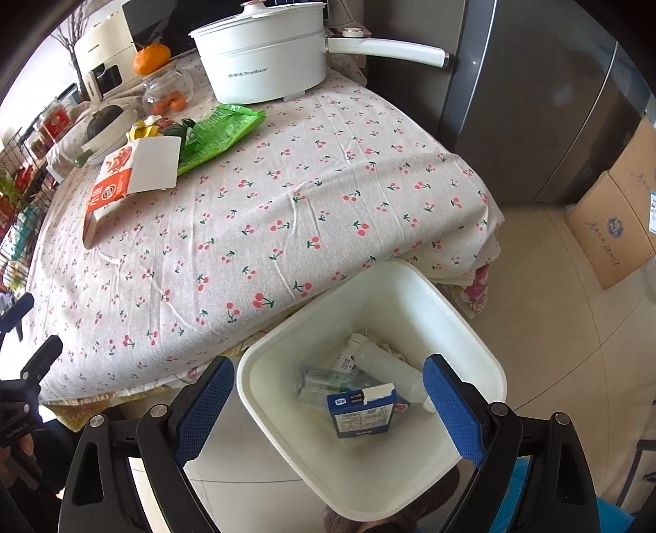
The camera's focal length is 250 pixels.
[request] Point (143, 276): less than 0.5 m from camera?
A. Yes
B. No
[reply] A
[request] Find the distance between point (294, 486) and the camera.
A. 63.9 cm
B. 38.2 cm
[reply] B
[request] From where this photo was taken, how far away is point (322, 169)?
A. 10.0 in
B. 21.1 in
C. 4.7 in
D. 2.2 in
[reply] A
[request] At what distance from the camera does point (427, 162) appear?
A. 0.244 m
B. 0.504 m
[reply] A
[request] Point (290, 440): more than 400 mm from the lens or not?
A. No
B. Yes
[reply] A
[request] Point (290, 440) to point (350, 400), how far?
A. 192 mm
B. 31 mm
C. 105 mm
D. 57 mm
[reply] C
